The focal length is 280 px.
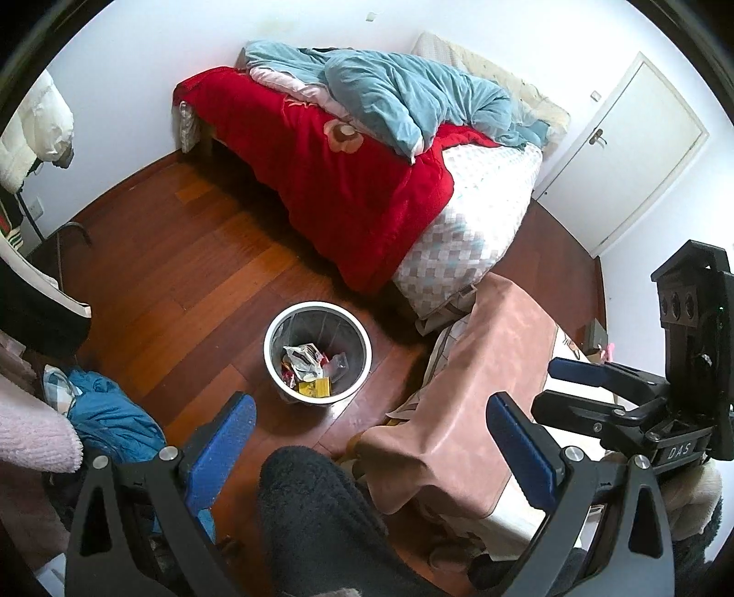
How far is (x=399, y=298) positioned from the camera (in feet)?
3.541

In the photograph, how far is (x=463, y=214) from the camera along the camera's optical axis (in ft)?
2.246

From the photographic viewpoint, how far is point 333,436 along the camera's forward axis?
2.585 feet

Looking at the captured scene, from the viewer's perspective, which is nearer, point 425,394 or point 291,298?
point 425,394

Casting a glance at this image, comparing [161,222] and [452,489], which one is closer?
[452,489]

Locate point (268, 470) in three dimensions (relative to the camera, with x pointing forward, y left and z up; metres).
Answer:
(0.351, 0.149, -0.235)

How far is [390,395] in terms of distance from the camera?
90.8 cm

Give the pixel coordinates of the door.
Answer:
(629, 156)

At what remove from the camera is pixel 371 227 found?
785mm

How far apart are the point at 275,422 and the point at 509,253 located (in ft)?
5.140

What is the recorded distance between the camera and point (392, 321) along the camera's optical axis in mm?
1049

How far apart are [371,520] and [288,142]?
99.7cm

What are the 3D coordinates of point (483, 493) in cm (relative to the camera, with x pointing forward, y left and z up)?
(40.2, -20.9, -33.2)

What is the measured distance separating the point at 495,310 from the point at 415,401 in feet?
0.979

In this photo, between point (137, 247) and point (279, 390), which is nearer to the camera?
point (279, 390)

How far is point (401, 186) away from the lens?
686 millimetres

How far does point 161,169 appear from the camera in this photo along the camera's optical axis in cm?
104.9

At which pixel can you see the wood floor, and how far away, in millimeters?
[184,276], 863 millimeters

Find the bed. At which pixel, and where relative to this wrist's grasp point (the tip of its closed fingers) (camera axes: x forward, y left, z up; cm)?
[367,184], offset (59.8, 0.3, 38.8)

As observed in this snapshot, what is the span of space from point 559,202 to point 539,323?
89.32 inches

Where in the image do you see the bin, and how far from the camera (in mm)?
(318, 352), 772 mm
